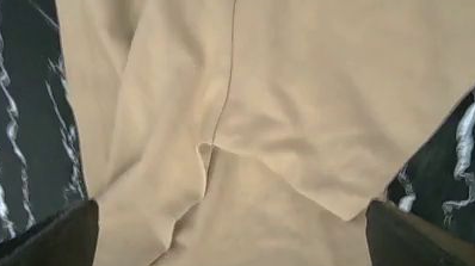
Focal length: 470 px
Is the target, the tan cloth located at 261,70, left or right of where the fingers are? right
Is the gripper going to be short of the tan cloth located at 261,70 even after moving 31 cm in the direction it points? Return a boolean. false
